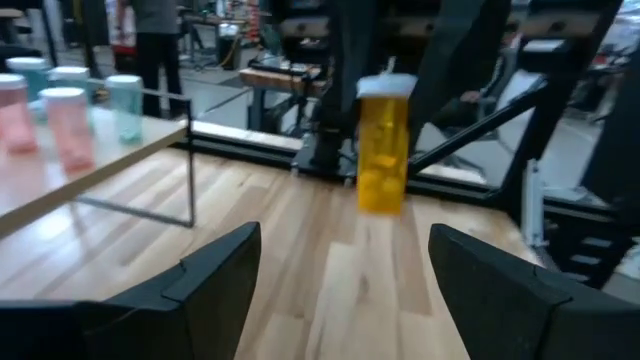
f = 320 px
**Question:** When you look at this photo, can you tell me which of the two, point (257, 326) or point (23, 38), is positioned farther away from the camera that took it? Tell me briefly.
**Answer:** That's point (23, 38).

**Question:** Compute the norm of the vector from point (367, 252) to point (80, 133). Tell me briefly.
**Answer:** Estimated: 35 centimeters.

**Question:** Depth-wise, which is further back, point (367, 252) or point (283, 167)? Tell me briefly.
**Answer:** Point (283, 167) is further away.

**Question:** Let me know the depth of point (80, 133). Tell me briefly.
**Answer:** The depth is 25 centimeters.

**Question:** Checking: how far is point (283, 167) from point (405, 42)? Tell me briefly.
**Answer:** 49 centimeters

